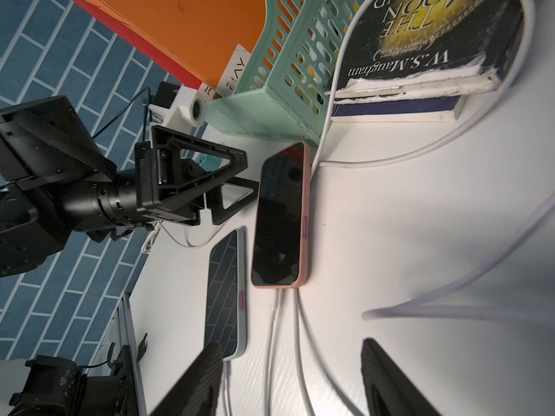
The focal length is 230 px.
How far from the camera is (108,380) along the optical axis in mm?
388

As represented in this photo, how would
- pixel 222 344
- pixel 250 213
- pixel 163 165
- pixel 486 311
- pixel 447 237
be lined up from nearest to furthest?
pixel 486 311, pixel 447 237, pixel 163 165, pixel 222 344, pixel 250 213

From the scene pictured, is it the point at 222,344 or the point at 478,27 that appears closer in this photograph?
the point at 478,27

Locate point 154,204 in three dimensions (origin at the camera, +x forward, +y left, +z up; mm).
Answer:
(218, 113, 3)

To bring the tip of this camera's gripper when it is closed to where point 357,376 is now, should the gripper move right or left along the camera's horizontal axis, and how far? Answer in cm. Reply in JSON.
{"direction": "right", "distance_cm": 5.1}

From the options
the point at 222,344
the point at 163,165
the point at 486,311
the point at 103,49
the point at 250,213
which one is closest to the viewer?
the point at 486,311

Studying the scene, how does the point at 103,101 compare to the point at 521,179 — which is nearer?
the point at 521,179

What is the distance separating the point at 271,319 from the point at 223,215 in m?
0.128

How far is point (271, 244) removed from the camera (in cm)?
24.1

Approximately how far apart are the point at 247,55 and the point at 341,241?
25.3 centimetres

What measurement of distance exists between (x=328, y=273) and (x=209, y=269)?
20.2 centimetres

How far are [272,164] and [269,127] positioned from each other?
0.056m

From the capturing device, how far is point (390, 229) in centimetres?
17.6

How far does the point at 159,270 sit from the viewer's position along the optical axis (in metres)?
0.517

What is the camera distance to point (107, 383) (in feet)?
1.261

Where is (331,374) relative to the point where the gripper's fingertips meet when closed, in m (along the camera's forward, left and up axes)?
(0.074, -0.036, -0.061)

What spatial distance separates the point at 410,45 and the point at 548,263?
17.2 centimetres

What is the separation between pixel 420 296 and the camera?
0.480ft

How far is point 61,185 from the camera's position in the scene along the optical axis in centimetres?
23.1

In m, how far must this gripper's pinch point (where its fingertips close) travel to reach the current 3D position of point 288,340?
0.125

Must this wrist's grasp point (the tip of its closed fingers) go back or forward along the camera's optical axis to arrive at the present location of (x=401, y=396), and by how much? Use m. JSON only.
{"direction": "back", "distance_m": 0.032}

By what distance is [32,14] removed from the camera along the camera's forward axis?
19.02 inches

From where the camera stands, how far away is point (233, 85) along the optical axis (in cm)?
31.3

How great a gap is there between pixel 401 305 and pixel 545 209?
0.297 feet

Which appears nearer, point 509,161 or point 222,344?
point 509,161

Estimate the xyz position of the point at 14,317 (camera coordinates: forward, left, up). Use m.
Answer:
(0.536, 0.591, -0.229)

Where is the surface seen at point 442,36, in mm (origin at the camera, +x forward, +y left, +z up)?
(174, -124, 120)
